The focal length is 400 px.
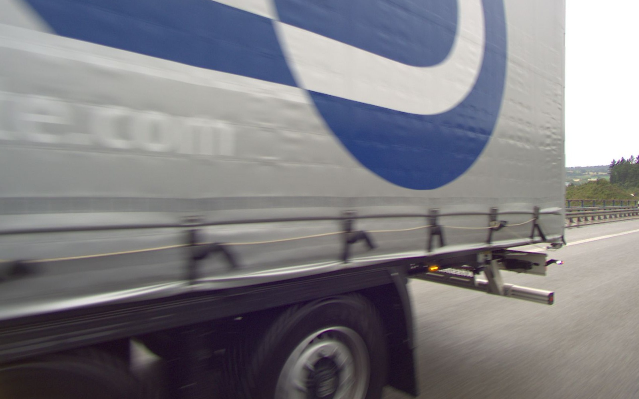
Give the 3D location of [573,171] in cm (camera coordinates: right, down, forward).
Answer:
(257, -27, 391)

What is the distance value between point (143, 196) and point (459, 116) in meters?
2.07

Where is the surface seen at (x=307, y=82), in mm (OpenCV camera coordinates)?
(-51, -504, 1773)

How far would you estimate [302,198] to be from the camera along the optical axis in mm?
2035

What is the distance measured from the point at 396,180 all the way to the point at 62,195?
1.51 metres

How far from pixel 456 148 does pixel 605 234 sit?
16.7 m

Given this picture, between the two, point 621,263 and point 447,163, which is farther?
point 621,263

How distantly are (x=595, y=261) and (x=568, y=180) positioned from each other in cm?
670

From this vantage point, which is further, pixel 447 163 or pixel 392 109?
pixel 447 163

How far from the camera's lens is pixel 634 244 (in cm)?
1209

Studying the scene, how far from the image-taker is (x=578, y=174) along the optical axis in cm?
373

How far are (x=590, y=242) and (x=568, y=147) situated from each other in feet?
36.1

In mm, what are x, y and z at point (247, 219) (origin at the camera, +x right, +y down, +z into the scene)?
(-302, 82, 1699)

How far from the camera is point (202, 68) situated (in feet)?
5.23

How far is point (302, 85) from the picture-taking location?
191 cm

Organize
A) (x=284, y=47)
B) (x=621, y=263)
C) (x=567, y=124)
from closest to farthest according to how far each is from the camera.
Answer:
1. (x=284, y=47)
2. (x=567, y=124)
3. (x=621, y=263)

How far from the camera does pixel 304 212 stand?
76.2 inches

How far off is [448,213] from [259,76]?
1.52 meters

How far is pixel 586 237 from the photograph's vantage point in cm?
1402

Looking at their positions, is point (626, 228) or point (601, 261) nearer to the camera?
point (601, 261)

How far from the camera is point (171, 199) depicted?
1.44 m

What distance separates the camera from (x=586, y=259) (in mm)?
9184

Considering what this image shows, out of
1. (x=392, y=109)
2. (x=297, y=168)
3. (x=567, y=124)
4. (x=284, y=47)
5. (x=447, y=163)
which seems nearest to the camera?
(x=284, y=47)
